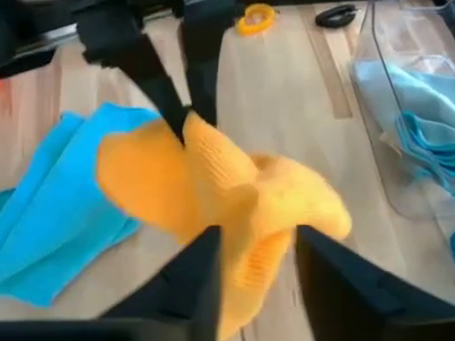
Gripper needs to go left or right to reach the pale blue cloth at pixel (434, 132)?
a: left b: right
b
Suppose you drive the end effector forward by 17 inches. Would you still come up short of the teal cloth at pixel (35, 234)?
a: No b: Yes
a
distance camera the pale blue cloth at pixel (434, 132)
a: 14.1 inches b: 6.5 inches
a
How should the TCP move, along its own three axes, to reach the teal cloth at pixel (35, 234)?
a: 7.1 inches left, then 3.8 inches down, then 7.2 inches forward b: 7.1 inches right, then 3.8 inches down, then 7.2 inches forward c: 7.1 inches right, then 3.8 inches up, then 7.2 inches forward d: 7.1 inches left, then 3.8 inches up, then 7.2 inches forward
a
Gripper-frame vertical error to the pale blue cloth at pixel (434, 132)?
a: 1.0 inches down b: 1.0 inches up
a
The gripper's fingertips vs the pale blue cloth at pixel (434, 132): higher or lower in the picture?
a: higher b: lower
b
